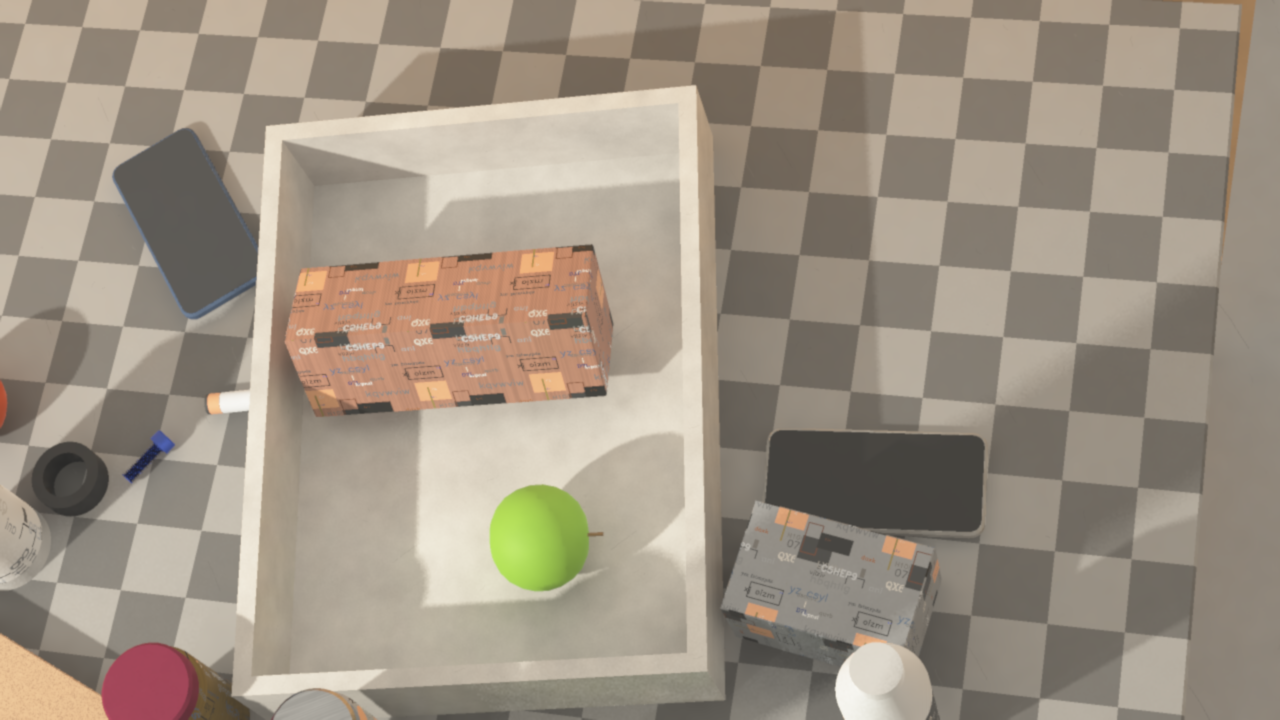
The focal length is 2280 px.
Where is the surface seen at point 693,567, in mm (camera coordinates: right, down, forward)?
(33, 127, 1400)

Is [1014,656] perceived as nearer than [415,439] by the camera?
Yes

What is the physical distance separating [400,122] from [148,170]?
220 millimetres

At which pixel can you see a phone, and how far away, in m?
(881, 479), 1.469 m

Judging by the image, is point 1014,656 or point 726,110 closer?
point 1014,656

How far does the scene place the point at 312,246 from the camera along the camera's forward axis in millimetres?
1614

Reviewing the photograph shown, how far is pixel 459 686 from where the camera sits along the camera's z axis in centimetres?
140.4

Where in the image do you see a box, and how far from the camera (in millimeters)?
(452,331), 1468 millimeters

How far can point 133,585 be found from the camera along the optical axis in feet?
5.07

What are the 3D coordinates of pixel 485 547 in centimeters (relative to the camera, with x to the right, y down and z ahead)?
(-10.2, 12.4, 150.6)

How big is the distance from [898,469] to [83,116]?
2.198 feet

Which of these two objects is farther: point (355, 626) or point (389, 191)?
point (389, 191)

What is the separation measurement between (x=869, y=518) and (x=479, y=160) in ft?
1.24

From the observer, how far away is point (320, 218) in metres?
1.62

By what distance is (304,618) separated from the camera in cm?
151.1

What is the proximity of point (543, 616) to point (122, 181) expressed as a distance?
46.5 centimetres

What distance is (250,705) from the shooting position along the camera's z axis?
4.743ft

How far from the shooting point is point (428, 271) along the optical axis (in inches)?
59.26

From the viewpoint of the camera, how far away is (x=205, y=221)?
5.352 ft
